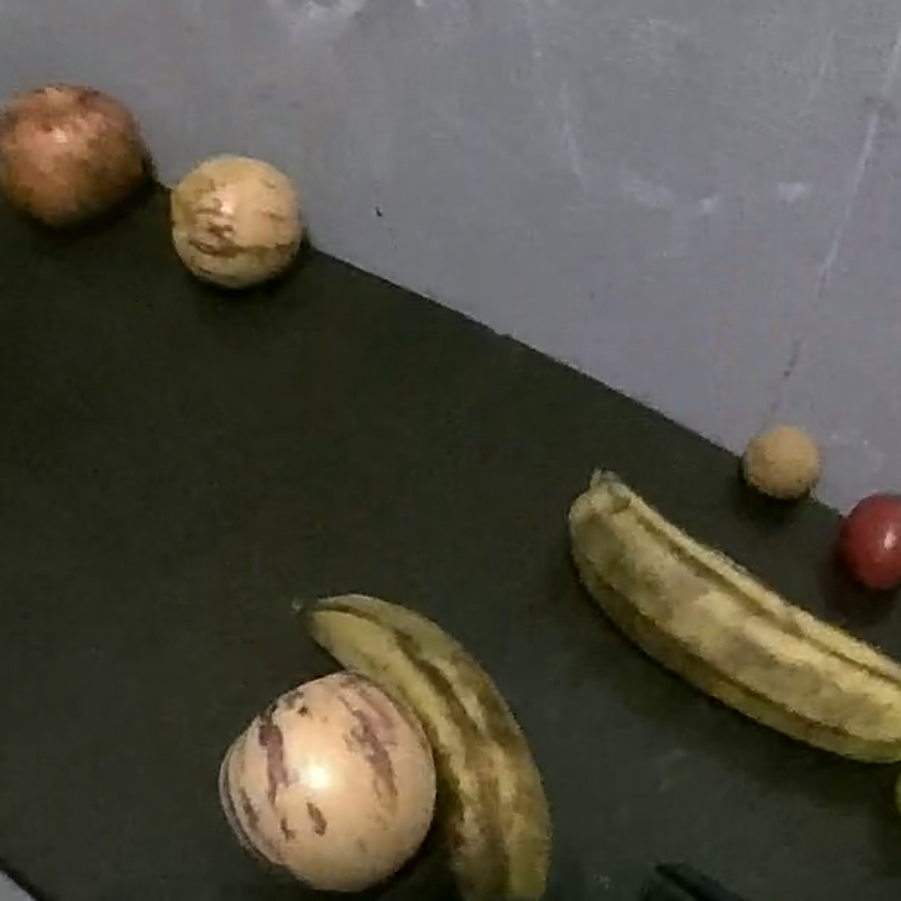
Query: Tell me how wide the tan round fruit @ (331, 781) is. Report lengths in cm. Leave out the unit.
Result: 4.7
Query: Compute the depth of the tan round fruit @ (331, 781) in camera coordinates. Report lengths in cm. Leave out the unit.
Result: 23.1
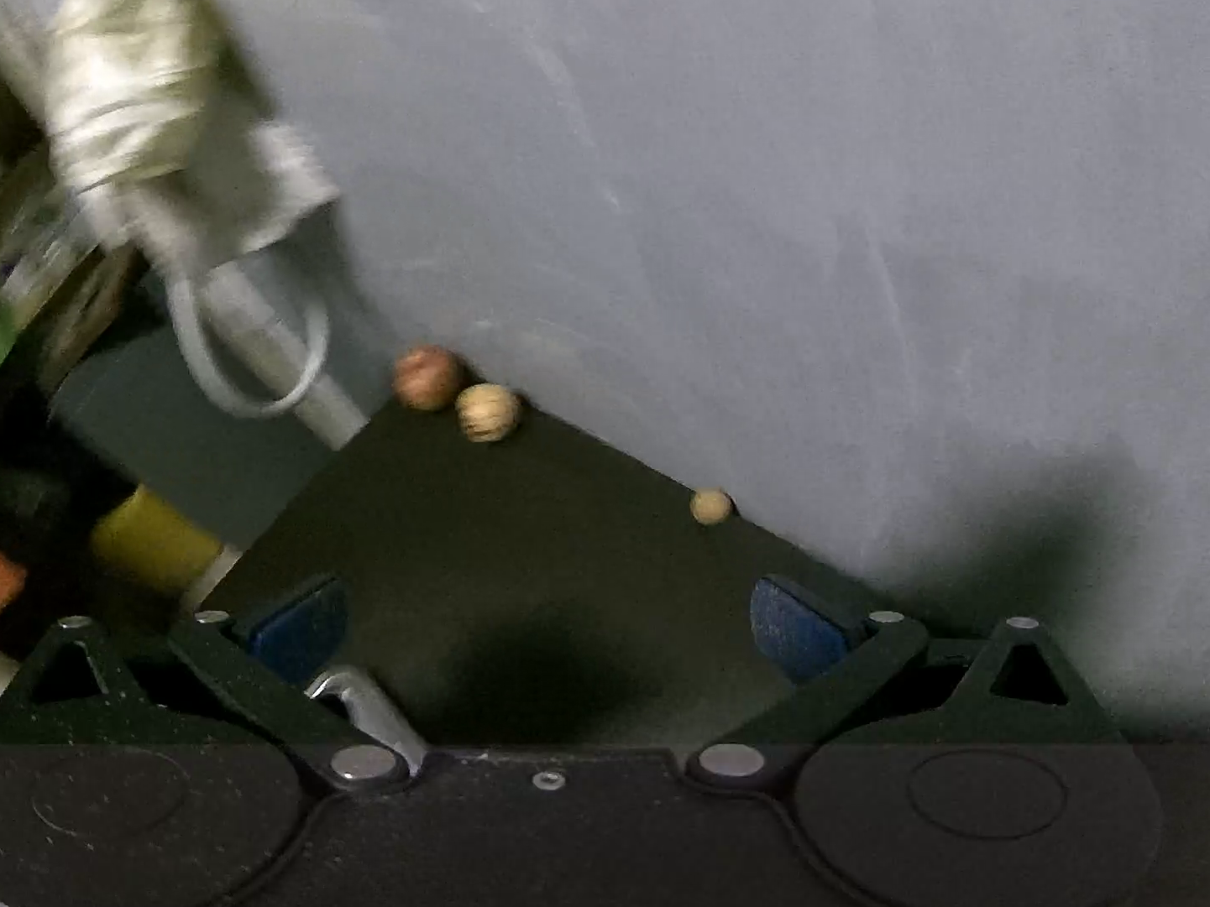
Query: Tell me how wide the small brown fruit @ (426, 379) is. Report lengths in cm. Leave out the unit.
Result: 7.0
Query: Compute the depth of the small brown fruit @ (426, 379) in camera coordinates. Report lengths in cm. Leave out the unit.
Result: 59.6
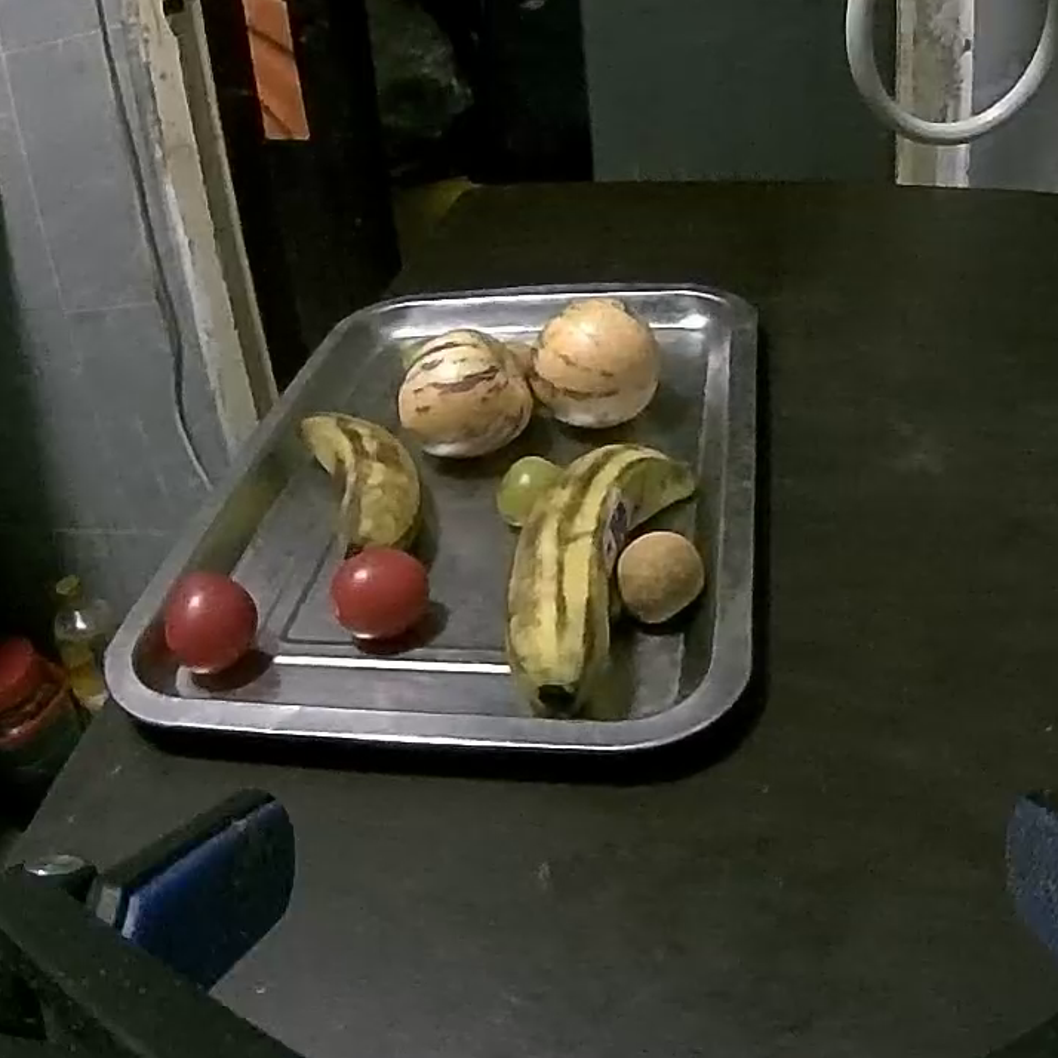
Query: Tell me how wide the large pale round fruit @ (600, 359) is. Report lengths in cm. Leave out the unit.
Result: 4.9
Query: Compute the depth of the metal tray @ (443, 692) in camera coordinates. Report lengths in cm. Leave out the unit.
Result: 33.2
